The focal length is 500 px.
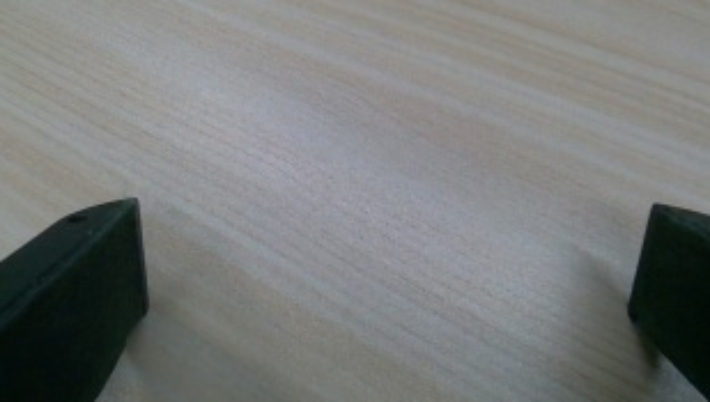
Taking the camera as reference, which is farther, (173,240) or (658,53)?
(658,53)

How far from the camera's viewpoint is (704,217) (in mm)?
78

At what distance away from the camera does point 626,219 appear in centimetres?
11.1

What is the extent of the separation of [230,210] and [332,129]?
0.098 feet

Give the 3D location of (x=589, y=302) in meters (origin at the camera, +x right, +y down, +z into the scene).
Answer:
(0.047, 0.020, 0.103)

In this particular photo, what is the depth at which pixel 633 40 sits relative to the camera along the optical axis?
5.14 inches

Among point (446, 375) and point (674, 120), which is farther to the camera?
point (674, 120)

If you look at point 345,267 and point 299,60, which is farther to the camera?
point 299,60

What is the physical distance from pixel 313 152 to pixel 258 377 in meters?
0.049

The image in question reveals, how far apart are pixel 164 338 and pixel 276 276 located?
25 mm

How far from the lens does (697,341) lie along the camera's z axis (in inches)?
2.95

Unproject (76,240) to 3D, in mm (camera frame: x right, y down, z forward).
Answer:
(-36, 5, 64)

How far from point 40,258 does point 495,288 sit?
0.266 feet

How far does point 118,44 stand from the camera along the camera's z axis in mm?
125

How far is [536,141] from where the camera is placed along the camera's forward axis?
118 millimetres

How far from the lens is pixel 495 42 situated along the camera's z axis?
0.423ft

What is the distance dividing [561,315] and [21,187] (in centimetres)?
11.9

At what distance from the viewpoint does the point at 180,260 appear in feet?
0.341

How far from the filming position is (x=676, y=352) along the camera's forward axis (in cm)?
7.9

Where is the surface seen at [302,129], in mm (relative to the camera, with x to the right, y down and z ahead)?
(-13, -17, 117)

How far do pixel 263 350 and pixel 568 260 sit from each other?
65 millimetres
